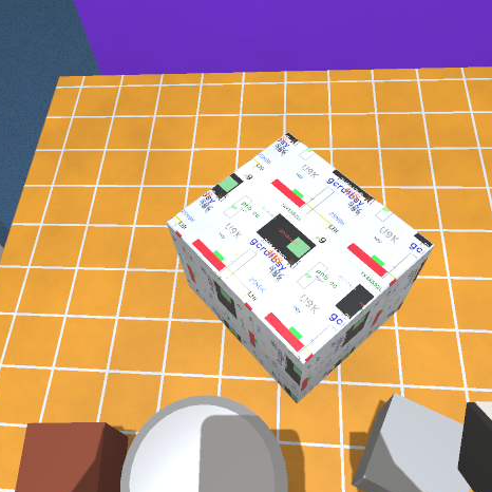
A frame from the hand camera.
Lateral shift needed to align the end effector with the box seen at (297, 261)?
3.9 cm to the right to line up with the box seen at (297, 261).

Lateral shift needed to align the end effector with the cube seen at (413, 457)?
9.1 cm to the right to line up with the cube seen at (413, 457).

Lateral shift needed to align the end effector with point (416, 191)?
14.0 cm to the right to line up with point (416, 191).

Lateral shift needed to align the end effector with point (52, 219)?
12.4 cm to the left to line up with point (52, 219).

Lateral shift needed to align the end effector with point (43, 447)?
8.7 cm to the left to line up with point (43, 447).

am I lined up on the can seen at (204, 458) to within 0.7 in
No.

